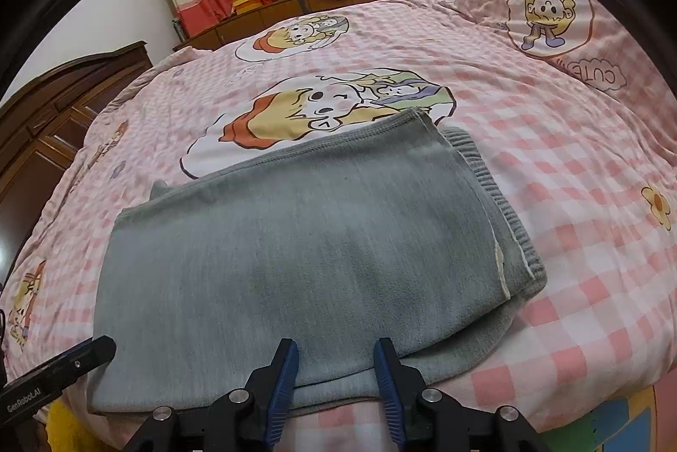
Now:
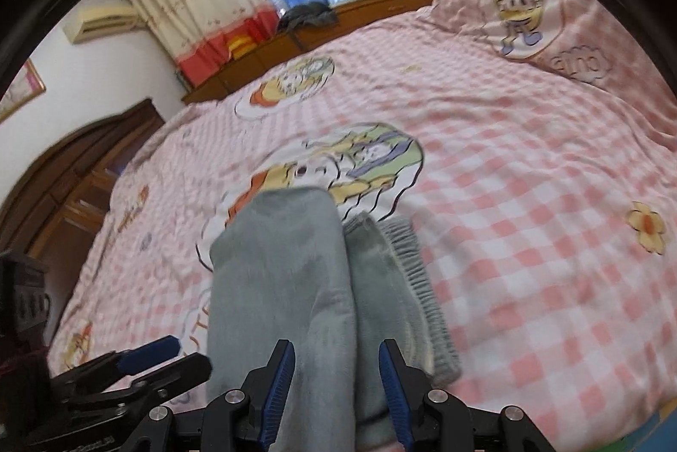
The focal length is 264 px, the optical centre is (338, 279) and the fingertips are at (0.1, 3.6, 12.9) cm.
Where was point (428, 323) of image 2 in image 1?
[511, 226]
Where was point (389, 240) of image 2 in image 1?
[448, 141]
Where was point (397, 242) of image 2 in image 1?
[458, 145]
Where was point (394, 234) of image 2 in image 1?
[453, 139]
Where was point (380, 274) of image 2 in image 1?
[446, 170]
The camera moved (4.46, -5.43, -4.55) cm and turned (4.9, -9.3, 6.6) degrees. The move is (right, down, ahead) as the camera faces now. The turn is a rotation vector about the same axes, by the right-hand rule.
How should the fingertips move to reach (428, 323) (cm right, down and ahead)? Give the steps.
Match in image 1: (511, 226)
Lens distortion: too large to triangulate
Depth ~ 13.7 cm
Right of the camera ~ 4.9 cm
Down from the camera ~ 2.4 cm
From the fingertips = (right, down, depth) - fingertips = (4.9, 2.4, 13.7) - (0.1, 3.6, 12.9) = (4.8, -1.2, 0.8) cm
Between the fingers? maybe
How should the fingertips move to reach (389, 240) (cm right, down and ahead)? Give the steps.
Match in image 1: (448, 141)
Lens distortion: too large to triangulate
Depth ~ 17.4 cm
Right of the camera = (x - centre x) * depth / focal length = (389 - 338) * 17.4 / 264 = 3.4 cm
Down from the camera = (y - centre y) * depth / focal length = (240 - 279) * 17.4 / 264 = -2.6 cm
From the fingertips = (right, down, depth) - fingertips = (3.4, -2.6, 17.4) - (0.1, 3.6, 12.9) = (3.3, -6.2, 4.5) cm
Between the fingers? no
